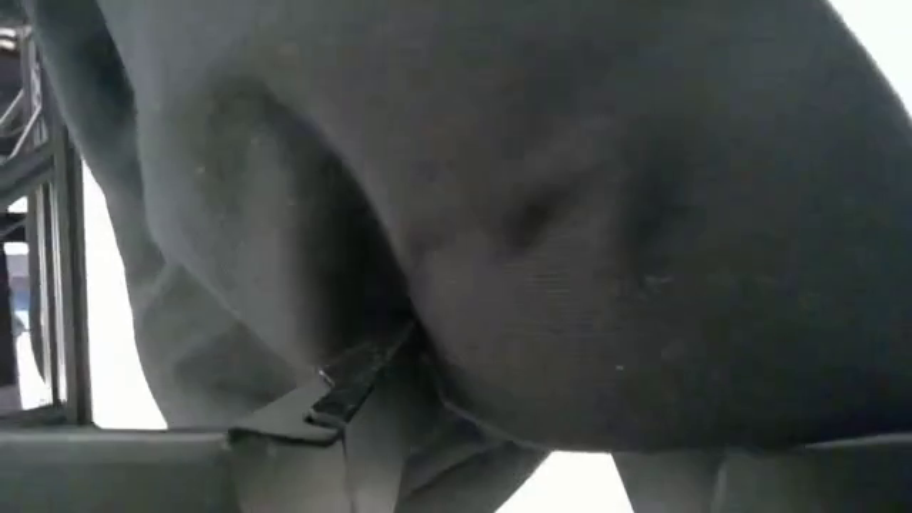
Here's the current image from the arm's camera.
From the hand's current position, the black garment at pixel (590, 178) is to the right.
